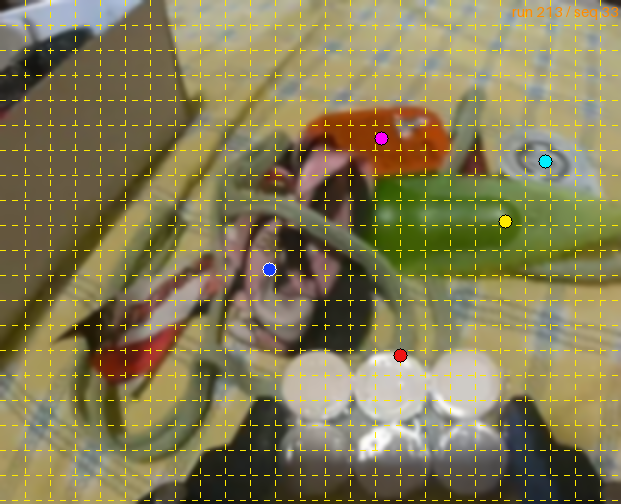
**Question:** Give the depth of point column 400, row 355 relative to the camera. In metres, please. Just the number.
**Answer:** 0.114

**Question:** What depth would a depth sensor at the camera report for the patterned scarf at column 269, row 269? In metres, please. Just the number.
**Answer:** 0.132

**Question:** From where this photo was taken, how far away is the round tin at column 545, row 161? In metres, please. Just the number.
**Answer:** 0.144

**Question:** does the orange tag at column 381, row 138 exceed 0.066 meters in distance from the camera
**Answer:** yep

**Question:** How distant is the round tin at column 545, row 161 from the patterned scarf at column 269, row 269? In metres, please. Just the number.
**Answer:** 0.101

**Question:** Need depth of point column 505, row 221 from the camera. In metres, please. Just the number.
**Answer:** 0.134

